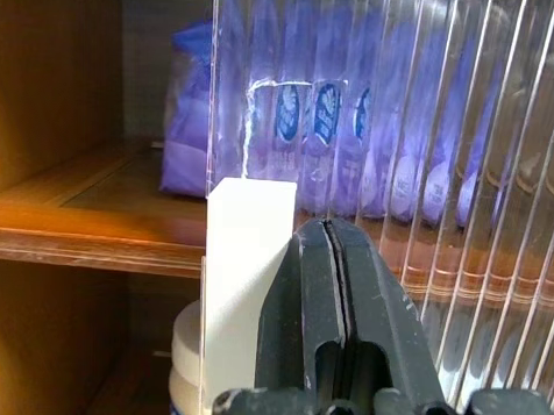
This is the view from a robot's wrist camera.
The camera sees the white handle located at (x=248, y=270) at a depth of 3.9 inches.
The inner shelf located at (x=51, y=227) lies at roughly 9.3 inches from the camera.
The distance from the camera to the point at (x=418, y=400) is 2.4 inches.
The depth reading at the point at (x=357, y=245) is 3.5 inches.
